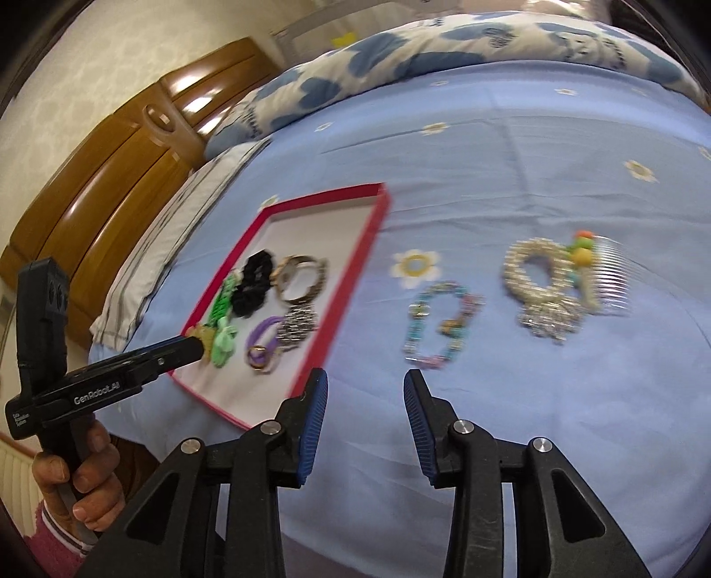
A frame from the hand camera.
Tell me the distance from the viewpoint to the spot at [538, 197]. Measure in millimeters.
222 millimeters
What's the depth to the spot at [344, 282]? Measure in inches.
9.2 inches
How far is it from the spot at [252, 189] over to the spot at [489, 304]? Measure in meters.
0.560 meters
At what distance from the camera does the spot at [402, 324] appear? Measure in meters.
0.212 meters
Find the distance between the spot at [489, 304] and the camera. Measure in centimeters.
19.0 centimeters
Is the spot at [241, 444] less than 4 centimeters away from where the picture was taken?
no
